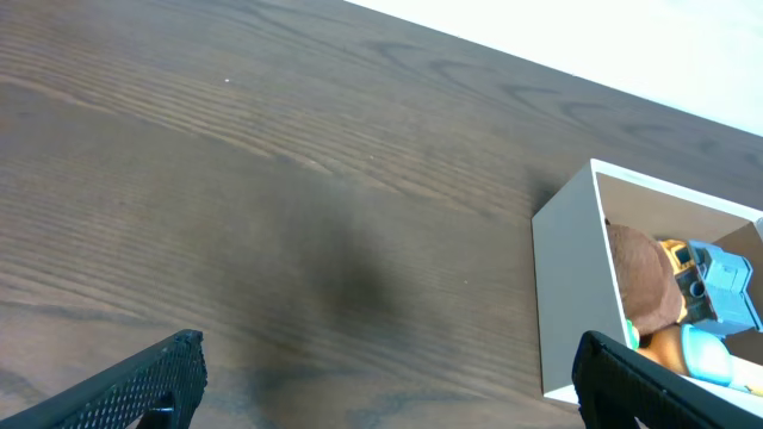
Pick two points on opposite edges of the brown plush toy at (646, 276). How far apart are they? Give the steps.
Physical size ≈ 8.1 cm
Edges: (635, 229), (659, 328)
Size in the image = √((659 − 635)² + (328 − 229)²) = 102 px
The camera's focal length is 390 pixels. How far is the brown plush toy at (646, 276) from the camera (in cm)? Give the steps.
Depth = focal length × physical size ÷ size in the image = 390 × 8.1 ÷ 102 = 31.0 cm
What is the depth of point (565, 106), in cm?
57.2
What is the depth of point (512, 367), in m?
0.330
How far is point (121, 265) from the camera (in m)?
0.299
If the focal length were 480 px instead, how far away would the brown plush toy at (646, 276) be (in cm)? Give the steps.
Depth = focal length × physical size ÷ size in the image = 480 × 8.1 ÷ 102 = 38.1 cm
